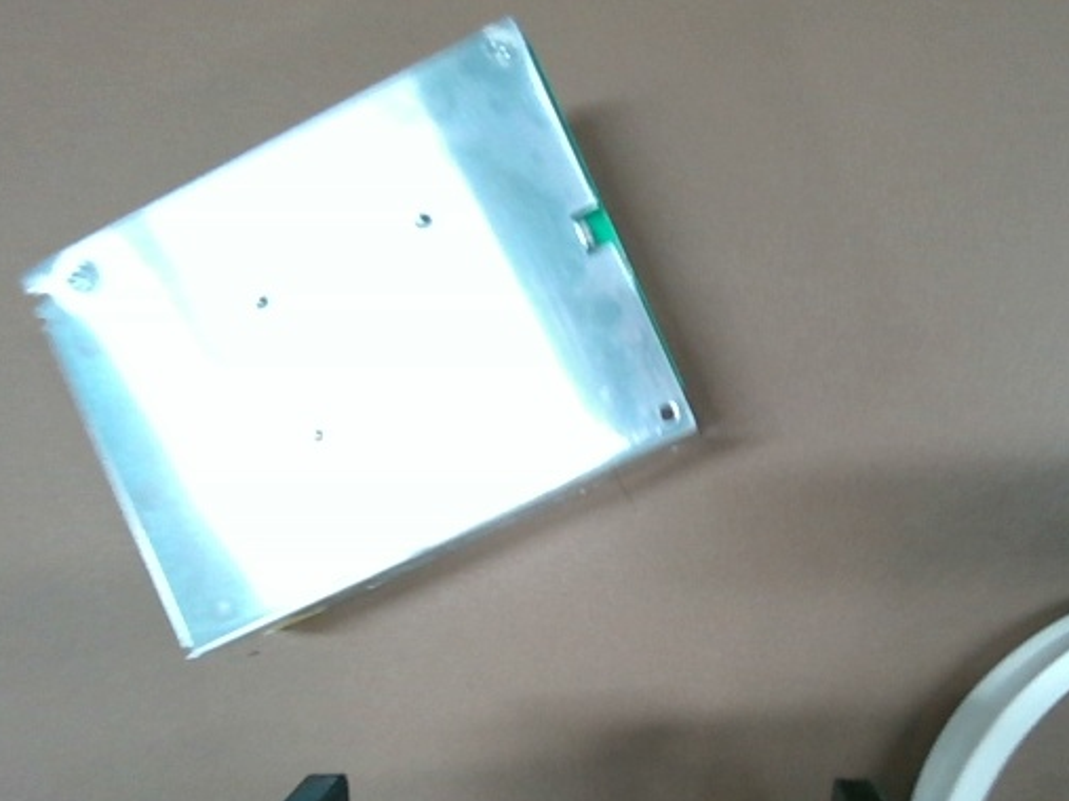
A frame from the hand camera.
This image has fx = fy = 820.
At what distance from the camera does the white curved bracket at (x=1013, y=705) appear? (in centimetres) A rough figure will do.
Estimated at 19 centimetres.
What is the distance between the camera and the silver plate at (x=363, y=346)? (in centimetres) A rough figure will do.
Around 18 centimetres.
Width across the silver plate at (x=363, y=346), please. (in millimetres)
Around 130 millimetres across.
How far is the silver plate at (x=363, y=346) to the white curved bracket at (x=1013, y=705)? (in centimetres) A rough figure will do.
I'd say 17 centimetres.
